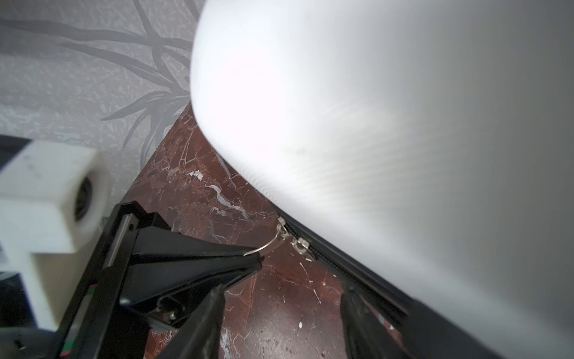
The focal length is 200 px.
> Tell me the distance from the viewpoint to the point at x=149, y=27. Measure in mm.
494
> Along the viewing direction, how far away is the point at x=66, y=243 (mm)?
73
> What's the depth of the point at x=130, y=176 in this frame (mm)?
566
> How far would I have to move to get from the point at x=170, y=319 to the point at x=248, y=205 in a straight line (mm)?
177
